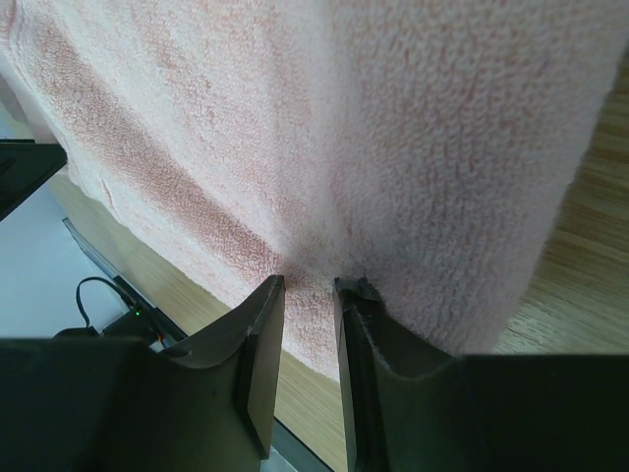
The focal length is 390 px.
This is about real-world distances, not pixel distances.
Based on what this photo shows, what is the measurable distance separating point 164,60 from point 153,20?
0.01 meters

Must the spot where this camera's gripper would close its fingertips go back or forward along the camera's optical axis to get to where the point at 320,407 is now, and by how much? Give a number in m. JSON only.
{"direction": "forward", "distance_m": 0.130}

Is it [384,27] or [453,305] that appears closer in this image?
[384,27]

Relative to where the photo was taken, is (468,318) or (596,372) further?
(468,318)

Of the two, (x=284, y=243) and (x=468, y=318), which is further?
(x=284, y=243)

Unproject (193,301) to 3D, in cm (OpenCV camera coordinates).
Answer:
(-11.8, 6.3, 36.9)

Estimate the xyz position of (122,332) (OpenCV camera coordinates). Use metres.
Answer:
(-0.281, 0.141, 0.554)

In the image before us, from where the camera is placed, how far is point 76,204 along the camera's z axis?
0.53 meters

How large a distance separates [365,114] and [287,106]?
26 millimetres

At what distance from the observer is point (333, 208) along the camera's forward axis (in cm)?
11.5

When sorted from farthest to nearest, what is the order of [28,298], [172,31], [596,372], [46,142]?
[28,298], [46,142], [172,31], [596,372]

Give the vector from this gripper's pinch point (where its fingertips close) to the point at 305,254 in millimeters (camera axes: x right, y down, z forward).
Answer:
(-1, -11, -11)

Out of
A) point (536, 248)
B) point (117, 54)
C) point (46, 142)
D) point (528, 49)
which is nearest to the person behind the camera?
point (528, 49)

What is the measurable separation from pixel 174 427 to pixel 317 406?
26.0cm

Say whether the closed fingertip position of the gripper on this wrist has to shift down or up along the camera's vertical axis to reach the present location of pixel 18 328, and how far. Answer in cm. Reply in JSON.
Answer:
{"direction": "down", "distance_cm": 16.6}

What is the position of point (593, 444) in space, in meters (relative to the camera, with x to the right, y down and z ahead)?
(0.022, 0.016, 0.030)

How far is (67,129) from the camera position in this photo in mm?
182

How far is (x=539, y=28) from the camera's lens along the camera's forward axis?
0.202ft

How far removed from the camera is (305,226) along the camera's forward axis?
12.9cm

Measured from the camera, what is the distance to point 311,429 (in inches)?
13.14

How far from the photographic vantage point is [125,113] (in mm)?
163

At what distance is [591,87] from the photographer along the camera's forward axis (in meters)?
0.07

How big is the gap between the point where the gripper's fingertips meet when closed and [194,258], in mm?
74

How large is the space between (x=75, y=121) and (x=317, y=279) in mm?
135

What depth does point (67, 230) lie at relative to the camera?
0.75 meters

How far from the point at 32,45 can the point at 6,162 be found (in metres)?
0.15

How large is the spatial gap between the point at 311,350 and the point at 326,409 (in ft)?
0.40
